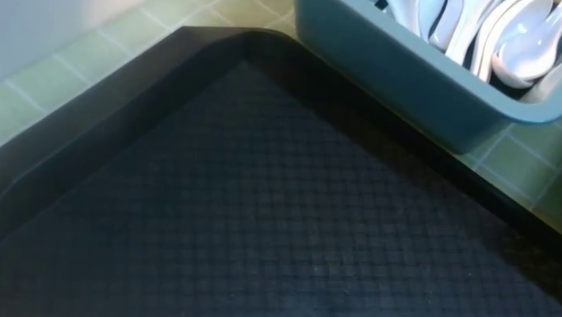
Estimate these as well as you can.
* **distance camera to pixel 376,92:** 50.1 cm
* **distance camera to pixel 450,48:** 51.2 cm
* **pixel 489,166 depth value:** 49.0 cm
